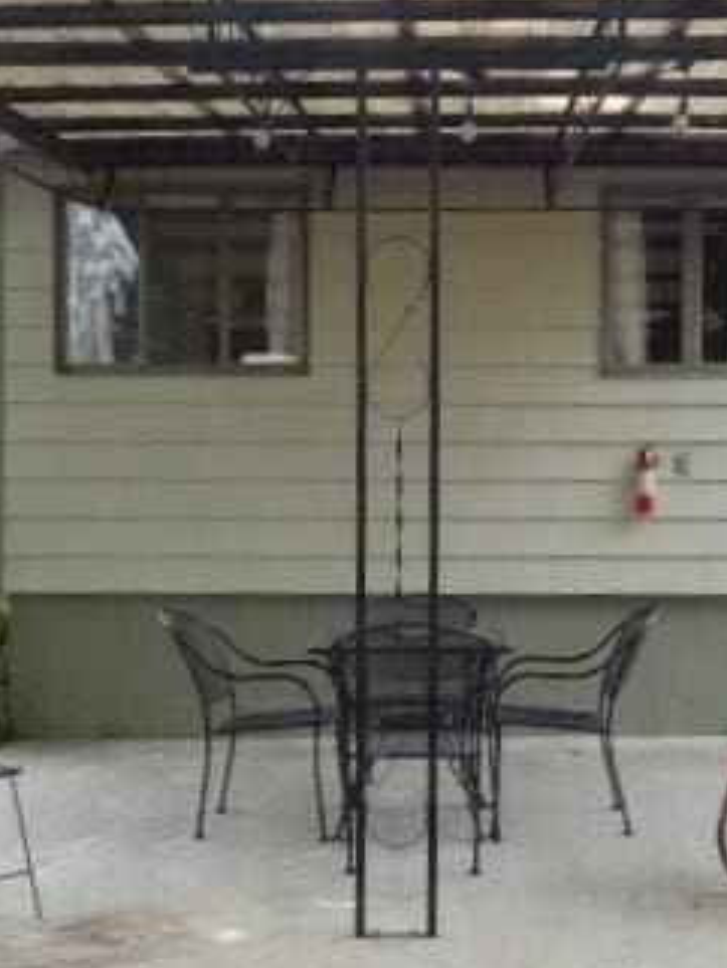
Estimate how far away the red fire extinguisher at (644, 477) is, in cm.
668.4
